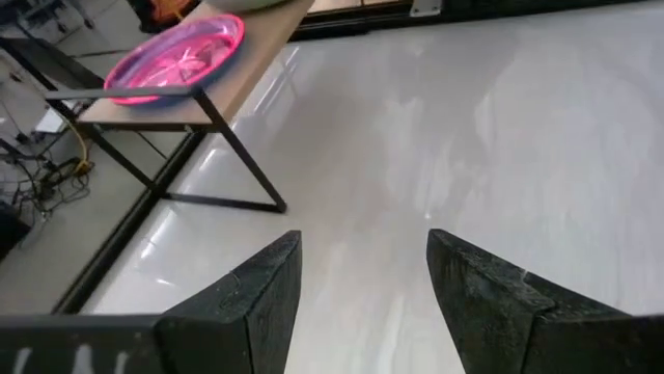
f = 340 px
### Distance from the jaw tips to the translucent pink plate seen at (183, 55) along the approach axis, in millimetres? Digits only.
302

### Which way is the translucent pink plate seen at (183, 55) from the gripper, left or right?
left

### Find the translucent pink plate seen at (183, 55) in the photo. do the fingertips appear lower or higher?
lower

